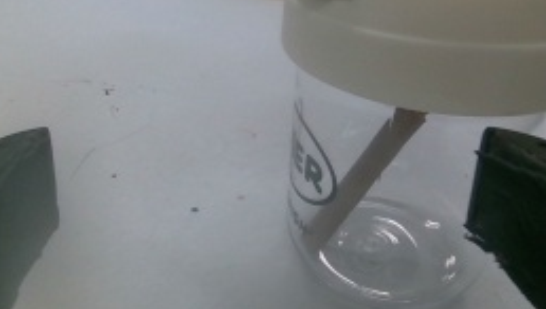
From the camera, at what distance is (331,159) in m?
0.137

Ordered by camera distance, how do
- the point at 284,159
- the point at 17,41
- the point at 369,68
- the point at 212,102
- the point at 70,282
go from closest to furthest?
1. the point at 369,68
2. the point at 70,282
3. the point at 284,159
4. the point at 212,102
5. the point at 17,41

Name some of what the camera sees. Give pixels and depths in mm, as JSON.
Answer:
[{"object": "white screw lid", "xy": [451, 11], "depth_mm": 97}, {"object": "pale stick", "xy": [360, 174], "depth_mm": 135}]

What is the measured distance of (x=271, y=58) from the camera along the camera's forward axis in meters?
0.333

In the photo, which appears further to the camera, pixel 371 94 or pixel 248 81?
pixel 248 81

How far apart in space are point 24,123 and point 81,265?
0.119 meters

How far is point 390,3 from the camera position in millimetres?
100

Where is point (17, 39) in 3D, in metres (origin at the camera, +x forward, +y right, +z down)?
(0.343, -0.205, -0.092)

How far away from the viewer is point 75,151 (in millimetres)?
227

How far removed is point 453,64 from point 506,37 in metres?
0.011

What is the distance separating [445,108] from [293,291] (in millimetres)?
90

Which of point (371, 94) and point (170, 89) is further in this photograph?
point (170, 89)

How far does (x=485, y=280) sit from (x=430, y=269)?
2.2cm

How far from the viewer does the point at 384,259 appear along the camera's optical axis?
167 mm

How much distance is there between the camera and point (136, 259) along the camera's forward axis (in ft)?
0.571

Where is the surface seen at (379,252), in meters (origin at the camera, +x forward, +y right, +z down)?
(0.165, 0.036, 0.033)

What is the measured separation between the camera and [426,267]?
171mm

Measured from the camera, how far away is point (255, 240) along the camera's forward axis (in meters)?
0.187
